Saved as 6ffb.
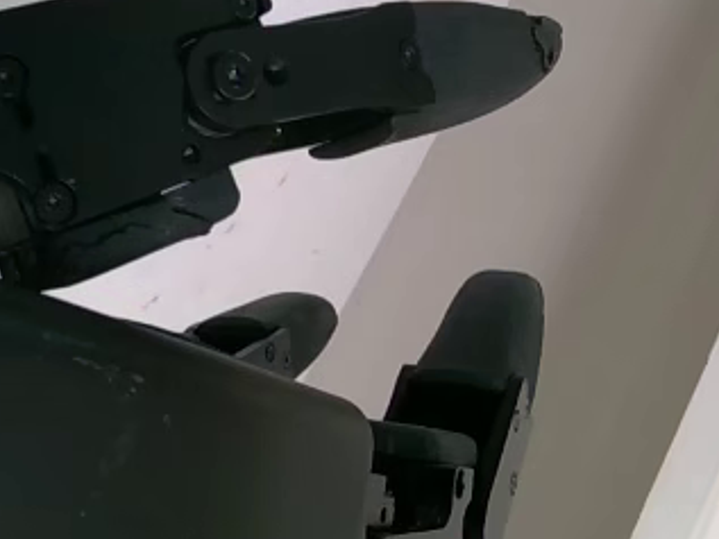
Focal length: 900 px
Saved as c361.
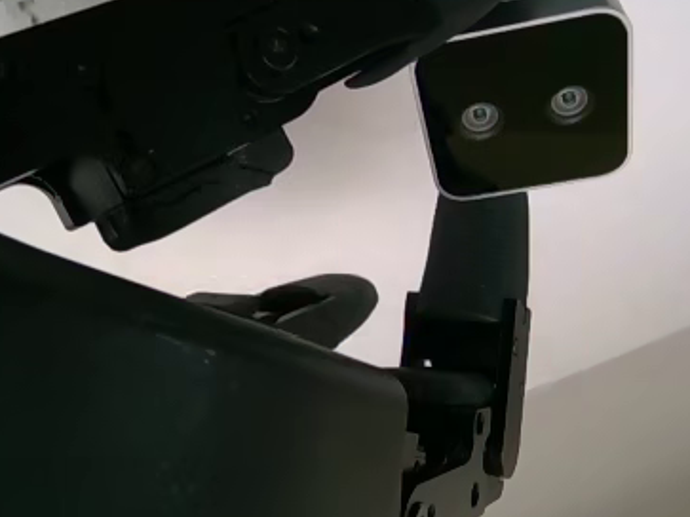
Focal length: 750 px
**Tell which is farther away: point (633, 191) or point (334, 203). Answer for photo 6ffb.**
point (633, 191)

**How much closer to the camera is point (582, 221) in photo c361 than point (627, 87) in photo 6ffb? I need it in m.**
0.324m

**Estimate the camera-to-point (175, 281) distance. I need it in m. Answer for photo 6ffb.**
0.477m

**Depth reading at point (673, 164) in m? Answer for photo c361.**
0.415m

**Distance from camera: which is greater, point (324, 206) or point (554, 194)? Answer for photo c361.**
point (554, 194)

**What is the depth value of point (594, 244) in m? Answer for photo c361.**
0.464m

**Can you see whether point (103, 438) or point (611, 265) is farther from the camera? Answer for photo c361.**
point (611, 265)

